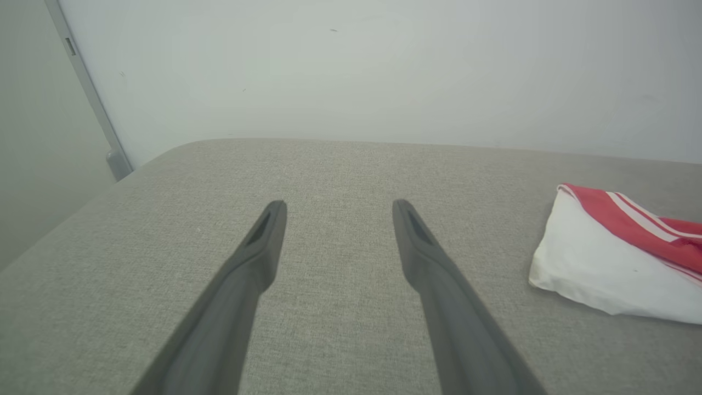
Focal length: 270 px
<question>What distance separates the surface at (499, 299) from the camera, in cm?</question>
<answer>I'd estimate 20.3 cm.</answer>
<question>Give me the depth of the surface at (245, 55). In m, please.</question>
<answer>0.570 m.</answer>
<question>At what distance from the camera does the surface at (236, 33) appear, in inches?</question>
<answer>Its depth is about 21.6 in.</answer>
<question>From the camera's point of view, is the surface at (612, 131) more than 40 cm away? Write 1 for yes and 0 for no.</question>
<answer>1</answer>
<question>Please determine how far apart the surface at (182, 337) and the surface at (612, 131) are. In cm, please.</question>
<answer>My estimate is 81.9 cm.</answer>
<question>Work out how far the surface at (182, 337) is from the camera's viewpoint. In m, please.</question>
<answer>About 0.056 m from the camera.</answer>
